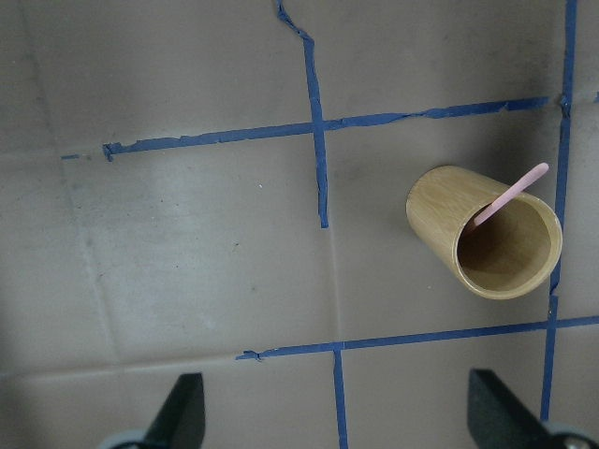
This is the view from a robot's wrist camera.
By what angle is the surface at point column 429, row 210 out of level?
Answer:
89 deg
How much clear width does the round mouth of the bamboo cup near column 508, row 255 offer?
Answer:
8 cm
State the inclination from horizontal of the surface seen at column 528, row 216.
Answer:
88 deg
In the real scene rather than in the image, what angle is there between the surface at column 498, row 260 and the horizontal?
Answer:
89 deg
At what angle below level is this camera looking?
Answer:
73 deg
